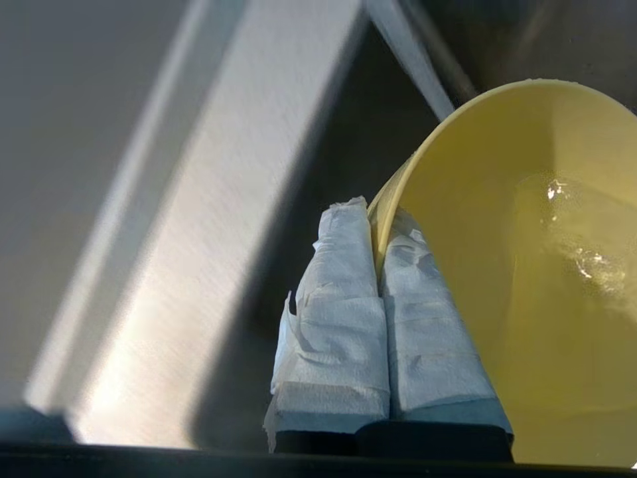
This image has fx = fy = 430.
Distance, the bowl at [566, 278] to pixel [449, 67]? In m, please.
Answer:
It comes to 0.292 m.
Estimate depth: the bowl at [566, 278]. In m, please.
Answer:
The camera is 0.198 m from the bowl at [566, 278].
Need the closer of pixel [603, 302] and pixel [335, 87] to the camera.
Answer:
Pixel [603, 302], it seems.
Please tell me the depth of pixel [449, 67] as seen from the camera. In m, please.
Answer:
Maybe 0.421 m.
